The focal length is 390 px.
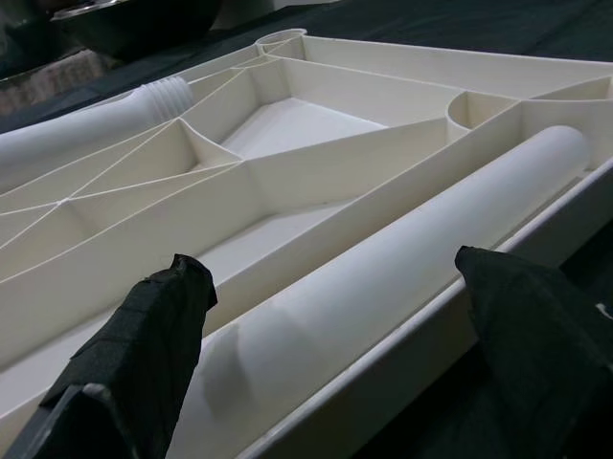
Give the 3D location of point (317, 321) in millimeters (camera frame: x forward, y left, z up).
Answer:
(100, -2, -24)

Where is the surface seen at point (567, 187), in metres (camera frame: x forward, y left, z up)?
(0.133, -0.087, 0.014)

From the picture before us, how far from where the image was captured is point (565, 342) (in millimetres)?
64

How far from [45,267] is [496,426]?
0.557 ft

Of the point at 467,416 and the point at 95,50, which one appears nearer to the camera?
the point at 467,416

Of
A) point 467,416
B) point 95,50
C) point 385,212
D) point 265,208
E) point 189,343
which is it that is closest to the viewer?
point 189,343

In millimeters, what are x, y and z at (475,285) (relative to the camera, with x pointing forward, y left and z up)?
(92, -39, -13)

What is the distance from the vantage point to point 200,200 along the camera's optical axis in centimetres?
17.9

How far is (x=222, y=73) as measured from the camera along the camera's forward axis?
12.32 inches

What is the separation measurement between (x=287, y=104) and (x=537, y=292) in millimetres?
280

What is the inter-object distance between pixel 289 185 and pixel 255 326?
0.099 metres

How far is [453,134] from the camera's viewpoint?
0.545 feet

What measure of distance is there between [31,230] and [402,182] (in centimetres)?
16.9

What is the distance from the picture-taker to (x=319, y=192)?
0.190 metres

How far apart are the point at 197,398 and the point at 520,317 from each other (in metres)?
0.071

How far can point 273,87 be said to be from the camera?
0.321 m

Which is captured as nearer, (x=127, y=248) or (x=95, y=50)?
(x=127, y=248)

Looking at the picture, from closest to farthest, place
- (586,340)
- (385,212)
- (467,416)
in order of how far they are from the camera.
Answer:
(586,340), (467,416), (385,212)

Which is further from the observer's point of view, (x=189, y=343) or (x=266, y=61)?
(x=266, y=61)

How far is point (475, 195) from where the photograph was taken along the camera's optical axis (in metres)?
0.125

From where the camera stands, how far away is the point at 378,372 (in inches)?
3.81

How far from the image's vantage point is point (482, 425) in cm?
10.3

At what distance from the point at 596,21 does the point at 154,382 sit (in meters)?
0.376
